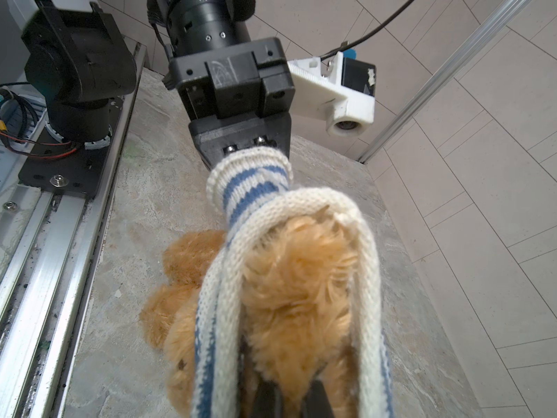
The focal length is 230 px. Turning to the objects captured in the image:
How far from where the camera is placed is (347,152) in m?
0.88

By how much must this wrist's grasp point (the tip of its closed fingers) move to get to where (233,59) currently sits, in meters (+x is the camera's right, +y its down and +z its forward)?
(-0.026, -0.132, 0.043)

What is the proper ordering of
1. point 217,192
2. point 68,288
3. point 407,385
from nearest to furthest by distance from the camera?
point 217,192 < point 68,288 < point 407,385

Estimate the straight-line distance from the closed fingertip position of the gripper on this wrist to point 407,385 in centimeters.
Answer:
46.1

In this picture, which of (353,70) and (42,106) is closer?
(353,70)

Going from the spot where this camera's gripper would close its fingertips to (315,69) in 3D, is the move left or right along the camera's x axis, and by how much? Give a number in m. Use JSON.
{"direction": "right", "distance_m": 0.026}

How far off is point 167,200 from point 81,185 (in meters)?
0.10

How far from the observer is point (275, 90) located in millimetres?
139

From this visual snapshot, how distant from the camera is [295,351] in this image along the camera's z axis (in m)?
0.07

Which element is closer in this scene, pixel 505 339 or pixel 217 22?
pixel 217 22

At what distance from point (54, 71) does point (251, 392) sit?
0.32m

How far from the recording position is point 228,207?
13.6 cm

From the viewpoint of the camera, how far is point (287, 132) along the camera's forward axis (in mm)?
163

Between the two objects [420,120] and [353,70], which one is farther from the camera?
[420,120]

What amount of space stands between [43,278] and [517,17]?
1035mm

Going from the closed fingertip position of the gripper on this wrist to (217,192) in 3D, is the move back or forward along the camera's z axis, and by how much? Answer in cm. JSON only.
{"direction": "forward", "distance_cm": 5.6}

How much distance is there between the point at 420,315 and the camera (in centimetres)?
53.9

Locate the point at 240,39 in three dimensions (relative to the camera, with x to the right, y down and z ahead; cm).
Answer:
(-2.5, -10.4, 16.3)

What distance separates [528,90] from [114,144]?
0.86 m

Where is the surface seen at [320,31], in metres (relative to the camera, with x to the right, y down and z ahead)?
(0.102, -0.400, 0.594)

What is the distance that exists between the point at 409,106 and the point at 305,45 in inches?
15.57

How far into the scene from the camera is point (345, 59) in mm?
181

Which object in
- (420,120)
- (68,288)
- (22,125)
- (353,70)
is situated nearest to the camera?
(353,70)

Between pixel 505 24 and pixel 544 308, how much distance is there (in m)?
0.65

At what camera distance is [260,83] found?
0.14 meters

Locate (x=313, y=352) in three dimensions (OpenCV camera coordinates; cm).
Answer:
(1.0, 4.0, 6.7)

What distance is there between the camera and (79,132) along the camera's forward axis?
0.31 metres
